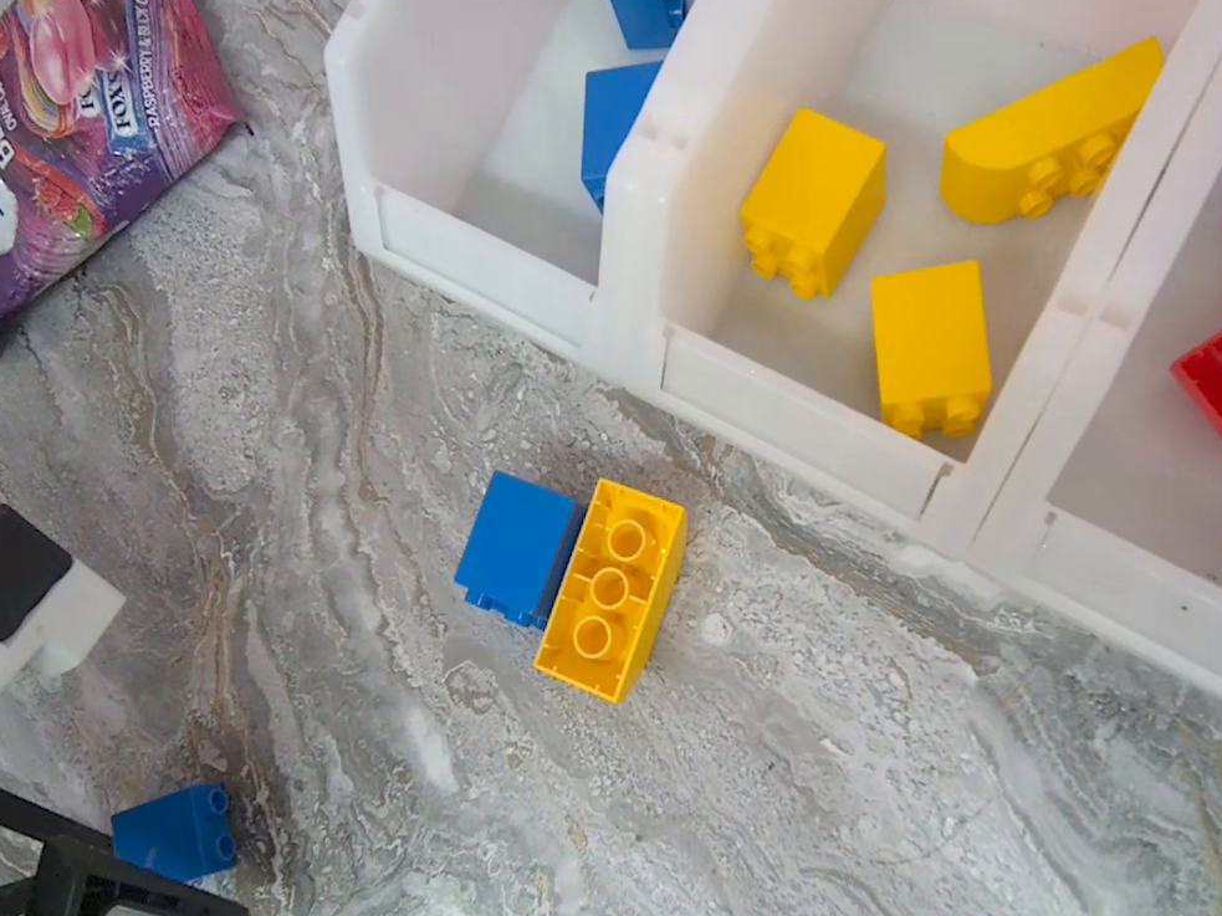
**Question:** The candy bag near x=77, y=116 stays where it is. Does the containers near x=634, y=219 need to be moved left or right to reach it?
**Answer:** left

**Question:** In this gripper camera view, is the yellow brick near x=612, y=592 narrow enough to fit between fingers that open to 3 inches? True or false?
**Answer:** true

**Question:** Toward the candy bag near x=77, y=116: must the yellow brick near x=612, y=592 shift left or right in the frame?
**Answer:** left

